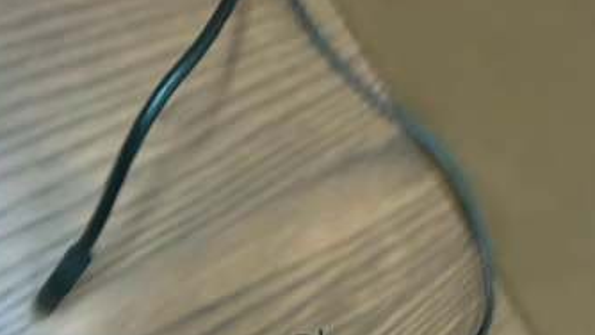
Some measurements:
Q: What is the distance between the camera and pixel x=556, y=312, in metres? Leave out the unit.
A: 0.294
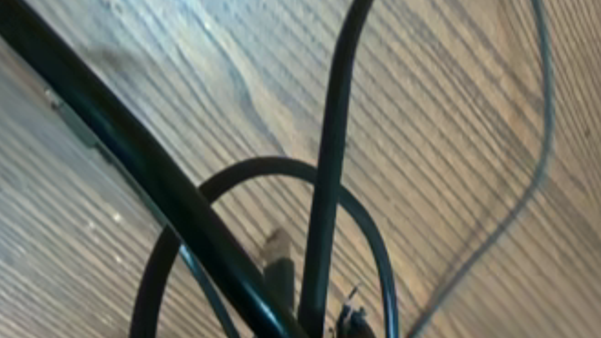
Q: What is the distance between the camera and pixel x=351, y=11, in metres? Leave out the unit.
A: 0.257
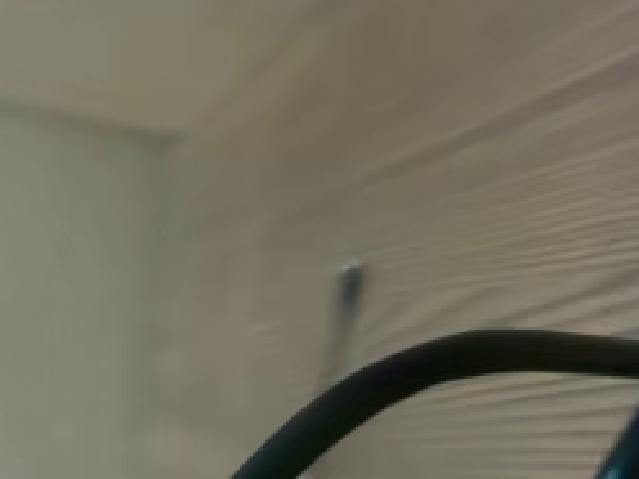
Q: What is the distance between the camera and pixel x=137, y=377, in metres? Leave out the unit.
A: 1.107
